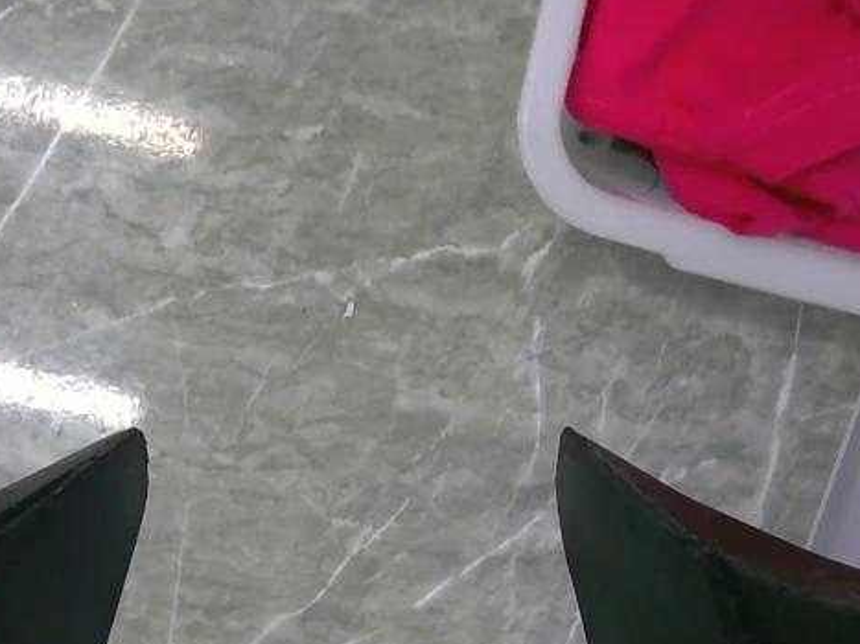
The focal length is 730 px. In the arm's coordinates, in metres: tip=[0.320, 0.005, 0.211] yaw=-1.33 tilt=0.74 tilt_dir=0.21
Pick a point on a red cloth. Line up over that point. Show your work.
Red cloth: at (770, 54)
Where the gripper would land: (356, 338)
Gap right in the picture ≈ 0.135 m
Gap up in the picture ≈ 0.104 m
Picture right, in the arm's axes = (cos(yaw), sin(yaw)) = (cos(-1.33), sin(-1.33)) = (0.238, -0.971)
Picture up, in the arm's axes = (-sin(yaw), cos(yaw)) = (0.971, 0.238)
Move = gap right × picture right + gap up × picture up = 0.135 × (0.238, -0.971) + 0.104 × (0.971, 0.238) = (0.133, -0.106) m
Target = tip + move = (0.320, 0.005) + (0.133, -0.106) = (0.453, -0.101) m
Distance to move = √(0.133² + (-0.106)²) = 0.170 m
Already lined up (within 0.02 m)? 0.170 ≥ 0.02, so no
